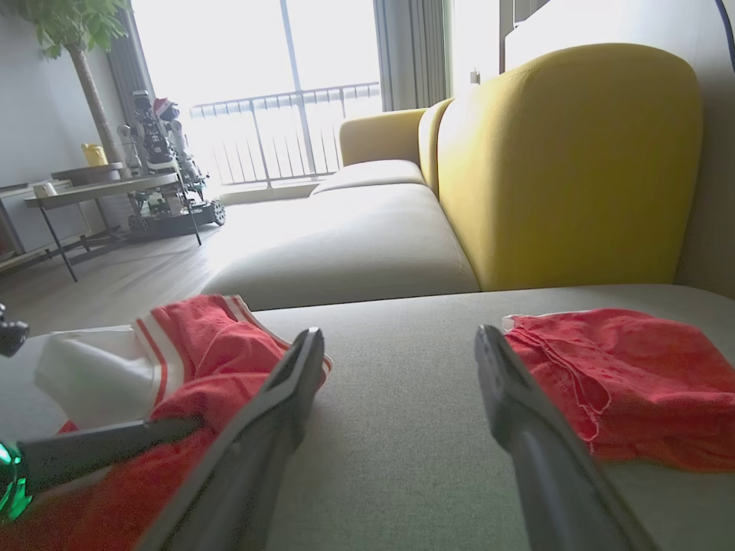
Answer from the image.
camera to point (x=470, y=505) distance pls
Report lengths in centimetres. 22.0
Depth-wise, the garment located at (x=209, y=360) or point (x=504, y=175): which comes first? garment located at (x=209, y=360)
nearer the camera? point (x=444, y=167) or point (x=432, y=88) point (x=444, y=167)
how far between point (x=444, y=167) and the garment located at (x=209, y=360)
Report lengths in centimetres. 123.5
How far is point (x=711, y=312) from me, looking through this camera? Report lengths in centimetres. 40.2
What's the camera depth reading for point (x=369, y=415)? Report lengths in centimetres. 30.0
